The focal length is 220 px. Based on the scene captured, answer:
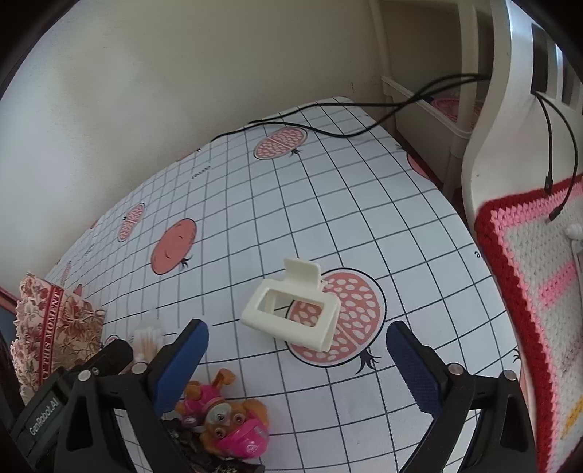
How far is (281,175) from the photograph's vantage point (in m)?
0.221

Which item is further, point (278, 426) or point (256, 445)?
point (278, 426)

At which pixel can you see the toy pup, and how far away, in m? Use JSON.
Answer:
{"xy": [225, 418], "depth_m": 0.098}

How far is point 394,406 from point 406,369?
0.050 meters

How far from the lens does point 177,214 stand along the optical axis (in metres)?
0.244

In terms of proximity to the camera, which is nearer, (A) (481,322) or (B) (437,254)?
(A) (481,322)

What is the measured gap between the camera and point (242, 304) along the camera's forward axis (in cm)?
16.5

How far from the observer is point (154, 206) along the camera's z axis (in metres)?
0.275

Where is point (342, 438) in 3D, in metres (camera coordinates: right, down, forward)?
(0.029, 0.113, 0.103)

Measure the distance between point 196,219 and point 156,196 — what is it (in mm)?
134

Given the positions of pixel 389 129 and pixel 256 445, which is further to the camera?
pixel 389 129

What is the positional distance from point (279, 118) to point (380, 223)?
0.233 m

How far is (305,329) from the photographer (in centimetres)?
11.4

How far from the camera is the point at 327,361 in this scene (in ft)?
0.427

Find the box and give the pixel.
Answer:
[55, 324]

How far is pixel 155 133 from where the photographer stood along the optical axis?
30.5 cm

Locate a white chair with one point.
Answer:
[495,109]

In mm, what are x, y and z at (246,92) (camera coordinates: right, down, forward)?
(-82, -273, 292)

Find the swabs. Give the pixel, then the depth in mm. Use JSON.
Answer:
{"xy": [145, 340], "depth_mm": 154}

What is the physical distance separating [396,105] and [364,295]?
179mm

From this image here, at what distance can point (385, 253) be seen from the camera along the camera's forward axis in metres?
0.153
